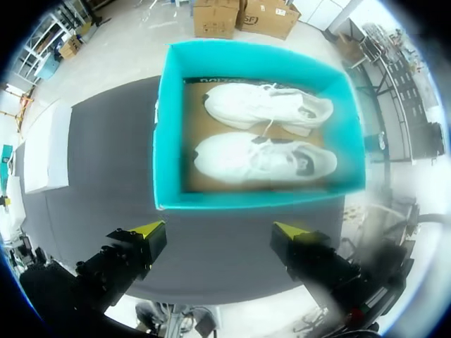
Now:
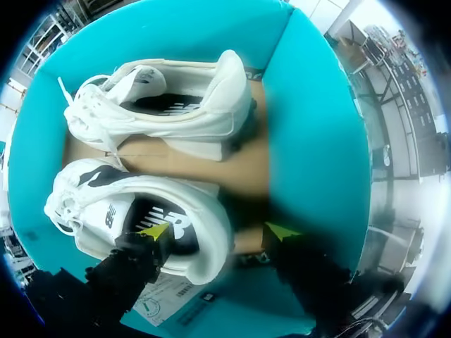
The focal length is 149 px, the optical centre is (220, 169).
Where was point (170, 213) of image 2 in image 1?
[300, 159]
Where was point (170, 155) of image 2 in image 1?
[284, 134]
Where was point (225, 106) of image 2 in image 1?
[326, 118]
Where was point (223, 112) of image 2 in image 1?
[325, 119]
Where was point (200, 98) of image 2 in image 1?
[303, 108]
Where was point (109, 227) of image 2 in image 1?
[291, 163]
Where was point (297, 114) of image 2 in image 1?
[338, 120]
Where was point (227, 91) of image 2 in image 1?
[328, 114]
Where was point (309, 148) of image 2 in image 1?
[344, 132]
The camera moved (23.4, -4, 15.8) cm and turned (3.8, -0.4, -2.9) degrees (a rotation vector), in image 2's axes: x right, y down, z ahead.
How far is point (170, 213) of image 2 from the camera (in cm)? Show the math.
In image 1: (300, 159)
Lens distortion: too large to triangulate
Depth by eye: about 14.2 cm
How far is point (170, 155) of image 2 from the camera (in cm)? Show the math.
In image 1: (284, 134)
Lens distortion: too large to triangulate
Depth by eye: about 19.0 cm
